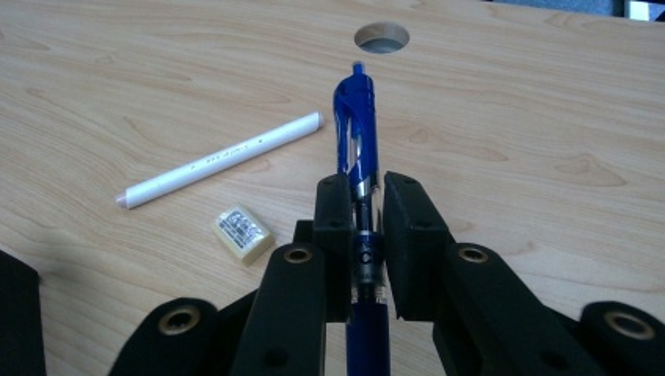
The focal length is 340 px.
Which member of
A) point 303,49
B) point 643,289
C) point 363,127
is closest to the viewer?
point 363,127

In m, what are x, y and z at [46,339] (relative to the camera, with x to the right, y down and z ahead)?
(-0.152, 0.081, 0.180)

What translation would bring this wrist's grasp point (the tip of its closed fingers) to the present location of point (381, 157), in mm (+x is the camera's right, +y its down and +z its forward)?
(25, -27, 119)

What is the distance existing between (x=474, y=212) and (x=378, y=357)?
139 mm

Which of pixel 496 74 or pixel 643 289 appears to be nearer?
pixel 643 289

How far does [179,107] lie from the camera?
27.8 centimetres

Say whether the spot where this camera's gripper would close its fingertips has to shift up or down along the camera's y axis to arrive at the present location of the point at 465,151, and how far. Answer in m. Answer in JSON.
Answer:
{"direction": "up", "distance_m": 0.031}

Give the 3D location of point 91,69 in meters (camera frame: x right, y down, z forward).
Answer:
(-0.227, -0.111, 0.319)

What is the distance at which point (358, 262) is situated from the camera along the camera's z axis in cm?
9.2

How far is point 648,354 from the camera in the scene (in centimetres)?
5.0

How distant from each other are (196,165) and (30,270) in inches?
4.26

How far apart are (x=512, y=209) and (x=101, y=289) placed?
243 mm

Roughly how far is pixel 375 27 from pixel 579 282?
0.27m

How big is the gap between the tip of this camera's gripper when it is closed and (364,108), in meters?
0.03

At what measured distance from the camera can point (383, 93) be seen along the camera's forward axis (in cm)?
26.7

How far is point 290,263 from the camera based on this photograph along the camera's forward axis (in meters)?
0.07

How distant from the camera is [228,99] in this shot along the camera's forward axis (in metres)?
0.28

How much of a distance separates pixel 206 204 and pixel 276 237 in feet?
0.18

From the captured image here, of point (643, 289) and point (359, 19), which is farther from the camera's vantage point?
point (359, 19)

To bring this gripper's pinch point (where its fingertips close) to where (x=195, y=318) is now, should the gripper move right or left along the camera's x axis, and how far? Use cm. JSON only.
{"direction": "left", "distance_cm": 3.3}

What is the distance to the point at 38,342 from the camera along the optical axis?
0.18 m

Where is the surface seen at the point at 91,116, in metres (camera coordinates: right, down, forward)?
(-0.199, -0.059, 0.280)

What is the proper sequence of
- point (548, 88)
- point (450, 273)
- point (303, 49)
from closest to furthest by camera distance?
point (450, 273) → point (548, 88) → point (303, 49)

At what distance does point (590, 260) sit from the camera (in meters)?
0.18

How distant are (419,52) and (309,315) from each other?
28.4cm

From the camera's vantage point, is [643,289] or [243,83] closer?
[643,289]

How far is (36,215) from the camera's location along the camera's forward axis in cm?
22.7
